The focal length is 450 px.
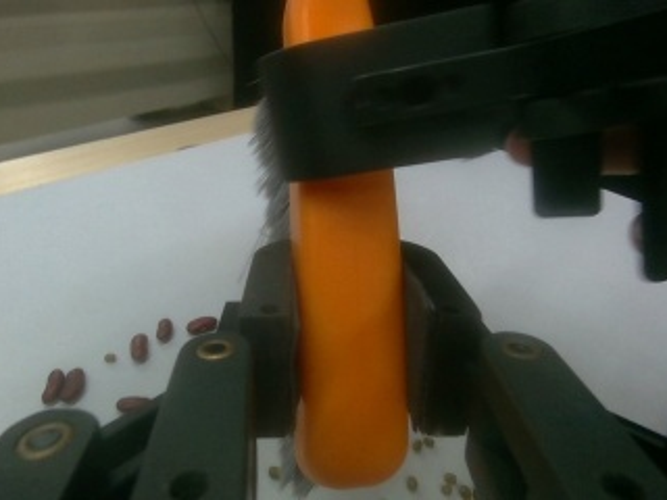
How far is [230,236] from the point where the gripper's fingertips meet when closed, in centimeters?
20.9

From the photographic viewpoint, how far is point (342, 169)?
9.8 centimetres

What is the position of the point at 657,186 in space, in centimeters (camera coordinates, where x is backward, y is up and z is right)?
(-9.0, 1.2, 6.1)

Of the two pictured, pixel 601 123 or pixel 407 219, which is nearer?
pixel 601 123

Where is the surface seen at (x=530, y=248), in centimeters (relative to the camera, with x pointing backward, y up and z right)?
(-34.3, 0.1, 14.4)

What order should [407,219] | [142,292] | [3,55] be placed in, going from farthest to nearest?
[3,55], [407,219], [142,292]

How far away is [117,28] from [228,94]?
417 millimetres

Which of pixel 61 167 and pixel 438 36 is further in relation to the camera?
pixel 61 167

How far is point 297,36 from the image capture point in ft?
0.379

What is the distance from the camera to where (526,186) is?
428 millimetres

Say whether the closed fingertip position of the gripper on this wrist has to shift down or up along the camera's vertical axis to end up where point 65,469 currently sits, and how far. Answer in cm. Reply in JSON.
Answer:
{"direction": "down", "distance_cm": 1.8}

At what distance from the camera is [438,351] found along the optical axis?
7.9cm

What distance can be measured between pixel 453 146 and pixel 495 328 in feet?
0.657

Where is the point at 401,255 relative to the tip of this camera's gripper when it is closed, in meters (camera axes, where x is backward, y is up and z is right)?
(0.017, 0.006, 0.013)

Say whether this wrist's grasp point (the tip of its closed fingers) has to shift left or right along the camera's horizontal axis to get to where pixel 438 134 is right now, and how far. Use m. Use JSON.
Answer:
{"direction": "right", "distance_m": 0.020}

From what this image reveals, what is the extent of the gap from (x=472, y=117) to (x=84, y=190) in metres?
0.325

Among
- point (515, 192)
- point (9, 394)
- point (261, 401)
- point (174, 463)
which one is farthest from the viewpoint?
point (515, 192)

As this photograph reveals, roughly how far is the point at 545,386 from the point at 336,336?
3.6 centimetres

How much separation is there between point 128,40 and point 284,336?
151.2 centimetres

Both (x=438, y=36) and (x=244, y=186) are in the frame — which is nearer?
(x=438, y=36)

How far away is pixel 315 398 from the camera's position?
0.087 meters

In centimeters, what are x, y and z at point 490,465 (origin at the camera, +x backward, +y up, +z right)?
(-6.9, -3.2, 2.3)

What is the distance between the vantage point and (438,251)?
1.072 ft

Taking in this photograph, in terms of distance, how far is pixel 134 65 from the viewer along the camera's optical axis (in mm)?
1346

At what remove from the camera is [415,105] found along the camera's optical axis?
89mm

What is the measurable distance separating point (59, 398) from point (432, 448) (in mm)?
168

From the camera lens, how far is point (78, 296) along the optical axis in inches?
9.65
